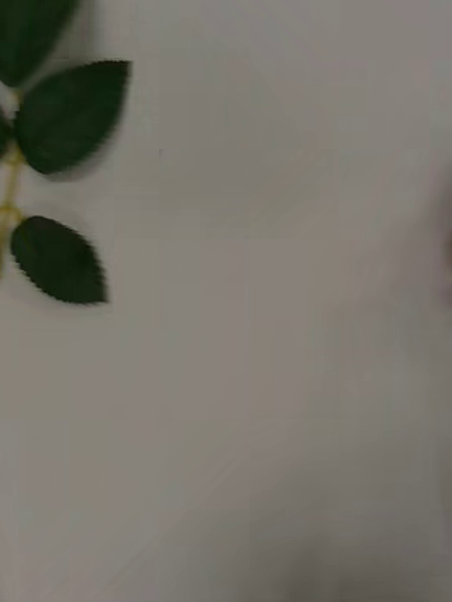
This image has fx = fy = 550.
Prompt: Does the surface at (202, 355) lie beyond 20 centimeters of the camera? Reply YES or NO.
Response: YES

Prompt: Tell me the distance between the camera and the surface at (344, 184). Give it in cm.
Response: 24.7 centimeters

Prompt: Is the surface at (323, 179) at less than 11 centimeters from the camera? Reply YES or NO.
Response: NO

Prompt: distance camera the surface at (85, 440)
Give it in cm.
Response: 23.8 centimeters

